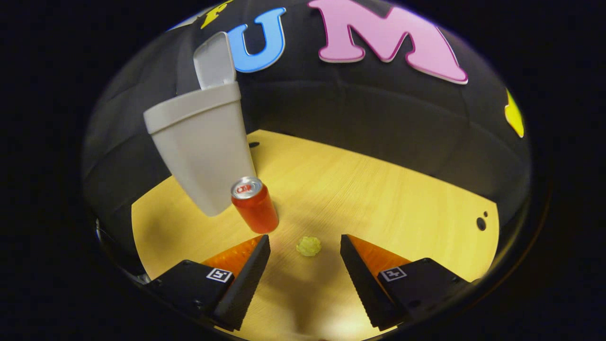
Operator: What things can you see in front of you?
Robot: I can see a light grey bin with its lid up, a red can, a small yellow-green lump, a wooden tabletop, a dark wall and big colourful letters.
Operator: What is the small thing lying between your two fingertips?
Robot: It is a small, crumpled-looking yellow-green lump.
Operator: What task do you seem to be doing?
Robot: I seem to be reaching for a small item on the table, perhaps to throw it in the bin.
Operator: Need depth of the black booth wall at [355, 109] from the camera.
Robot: 38.6 cm.
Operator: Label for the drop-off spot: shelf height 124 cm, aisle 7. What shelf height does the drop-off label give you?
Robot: The label gives a shelf height of 124 cm.
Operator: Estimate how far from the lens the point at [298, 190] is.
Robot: 36.3 cm.
